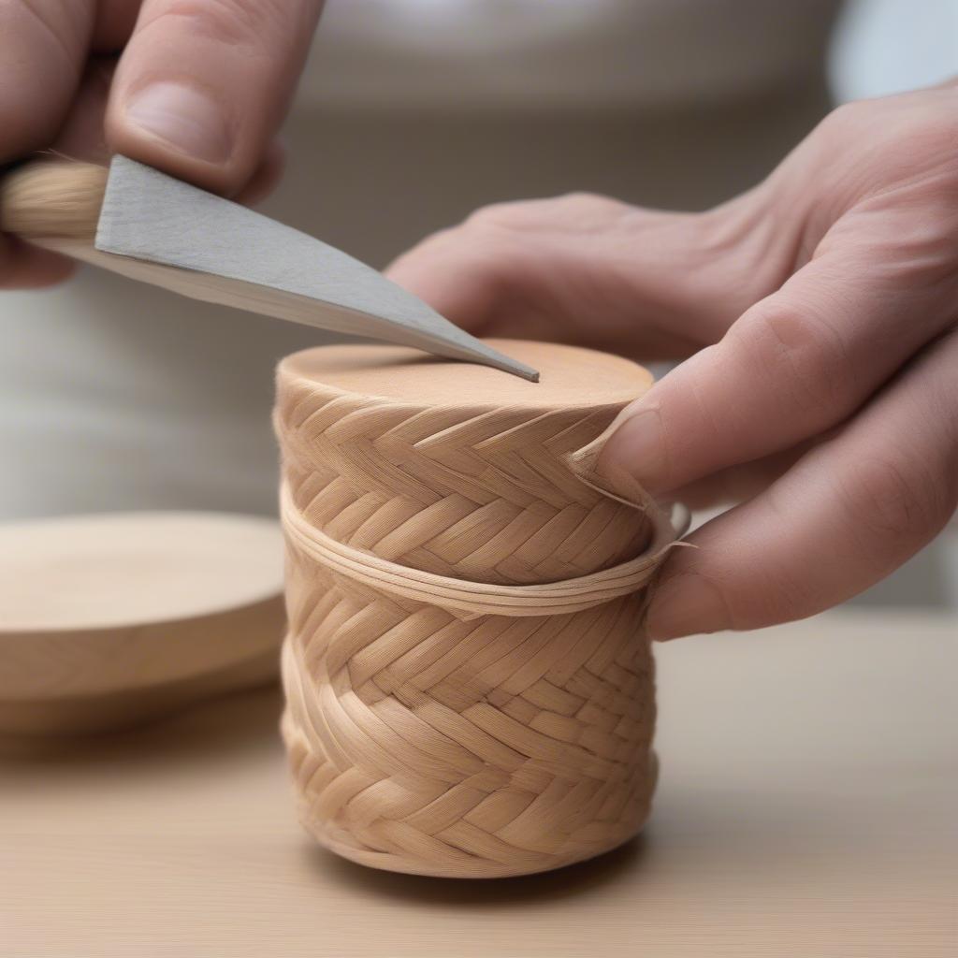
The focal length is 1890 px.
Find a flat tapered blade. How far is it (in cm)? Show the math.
Position in the image: (268, 268)
Edges: (107, 202), (535, 374)
Apparent span = sqrt((535 - 107)**2 + (374 - 202)**2) = 461 px
True span ~ 6.8 cm
Depth = focal length * true span / apparent span = 1890 * 6.8 / 461 = 27.9 cm
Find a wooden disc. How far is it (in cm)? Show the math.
Position in the image: (474, 380)
Edges: (282, 368), (649, 383)
Apparent span = sqrt((649 - 282)**2 + (383 - 368)**2) = 367 px
True span ~ 5.3 cm
Depth = focal length * true span / apparent span = 1890 * 5.3 / 367 = 27.3 cm
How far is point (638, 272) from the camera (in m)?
0.352
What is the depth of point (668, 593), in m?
0.280
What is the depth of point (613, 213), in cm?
36.3
